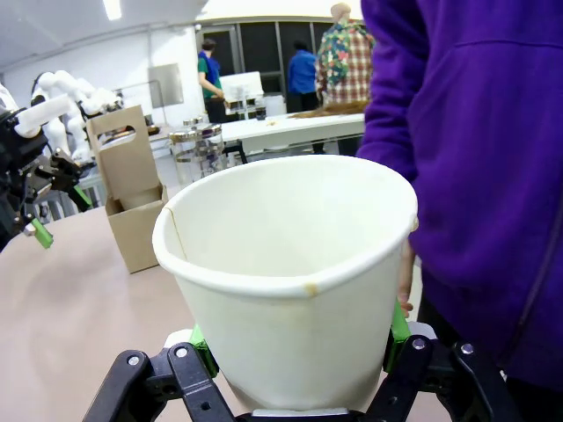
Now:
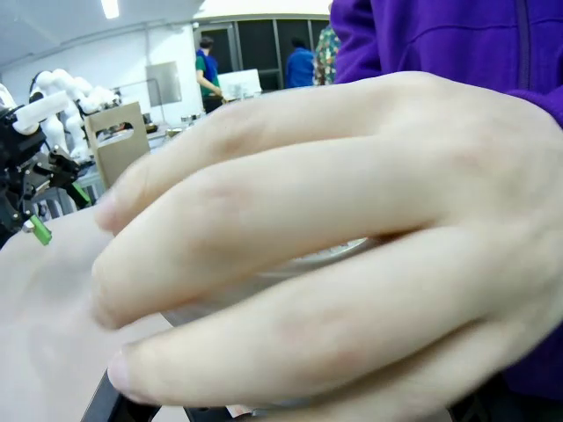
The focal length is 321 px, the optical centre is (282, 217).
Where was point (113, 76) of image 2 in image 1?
[115, 78]
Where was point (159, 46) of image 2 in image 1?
[161, 47]
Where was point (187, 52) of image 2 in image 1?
[190, 54]
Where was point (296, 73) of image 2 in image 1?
[297, 75]
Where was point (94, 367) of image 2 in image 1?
[97, 371]
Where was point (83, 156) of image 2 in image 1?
[84, 158]
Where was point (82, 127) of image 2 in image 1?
[84, 128]
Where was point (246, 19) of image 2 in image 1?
[249, 21]
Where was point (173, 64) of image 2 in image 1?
[175, 66]
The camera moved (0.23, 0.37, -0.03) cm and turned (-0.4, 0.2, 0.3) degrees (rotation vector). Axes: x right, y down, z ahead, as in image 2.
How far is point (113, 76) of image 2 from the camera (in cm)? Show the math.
In image 1: (115, 78)
Lens distortion: too large to triangulate
Depth ≈ 497.2 cm
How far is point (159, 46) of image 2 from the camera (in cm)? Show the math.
In image 1: (161, 47)
Lens distortion: too large to triangulate
Depth ≈ 512.3 cm
